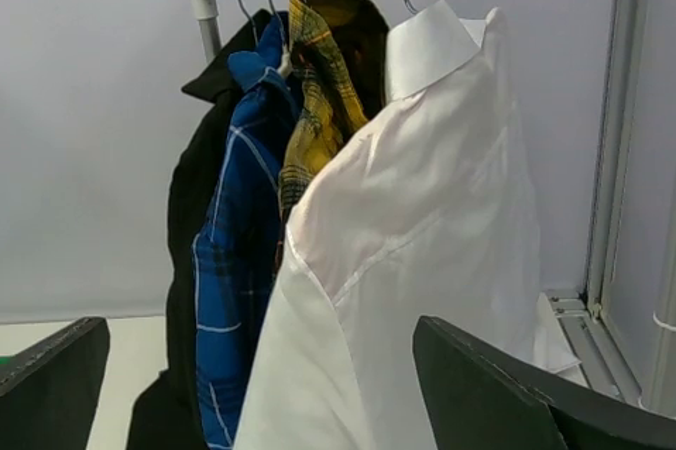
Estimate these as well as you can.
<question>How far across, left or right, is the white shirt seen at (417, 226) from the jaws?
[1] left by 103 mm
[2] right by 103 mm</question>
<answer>[2] right by 103 mm</answer>
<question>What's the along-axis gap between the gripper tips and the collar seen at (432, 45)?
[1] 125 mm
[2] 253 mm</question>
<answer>[2] 253 mm</answer>
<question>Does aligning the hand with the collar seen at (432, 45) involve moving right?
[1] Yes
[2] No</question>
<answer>[1] Yes</answer>
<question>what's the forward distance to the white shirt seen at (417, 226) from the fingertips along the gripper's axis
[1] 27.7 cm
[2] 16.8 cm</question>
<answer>[2] 16.8 cm</answer>
